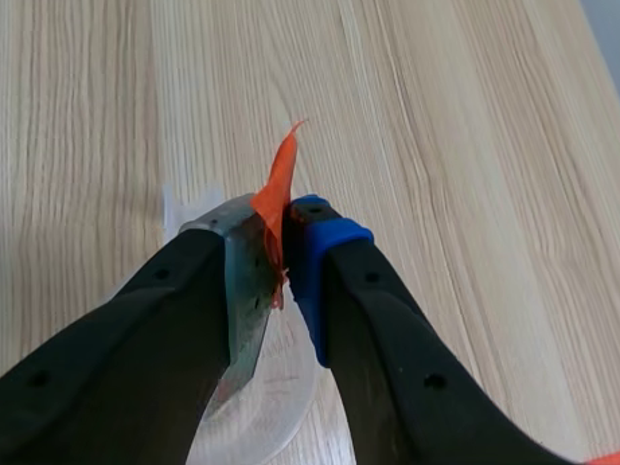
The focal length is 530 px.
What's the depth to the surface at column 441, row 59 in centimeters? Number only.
40.8
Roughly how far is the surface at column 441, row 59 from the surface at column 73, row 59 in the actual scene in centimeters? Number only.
26.7
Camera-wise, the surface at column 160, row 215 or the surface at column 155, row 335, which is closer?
surface at column 155, row 335
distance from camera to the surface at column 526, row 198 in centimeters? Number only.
38.6
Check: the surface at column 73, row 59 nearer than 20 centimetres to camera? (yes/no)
No.
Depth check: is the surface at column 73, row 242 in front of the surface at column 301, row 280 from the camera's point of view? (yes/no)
No.
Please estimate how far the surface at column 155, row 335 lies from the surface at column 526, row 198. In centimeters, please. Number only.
36.1
